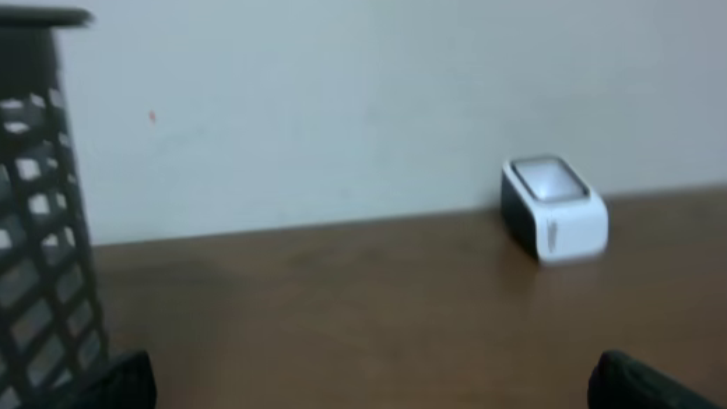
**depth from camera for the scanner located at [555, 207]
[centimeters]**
Approximately 48.9 centimeters.

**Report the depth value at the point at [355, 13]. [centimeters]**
Approximately 54.4 centimeters.

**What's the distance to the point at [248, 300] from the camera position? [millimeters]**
Approximately 482 millimeters.

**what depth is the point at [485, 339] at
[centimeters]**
Approximately 39.5 centimeters.

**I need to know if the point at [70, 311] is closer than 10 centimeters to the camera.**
No.

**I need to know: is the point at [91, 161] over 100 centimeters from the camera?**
No.

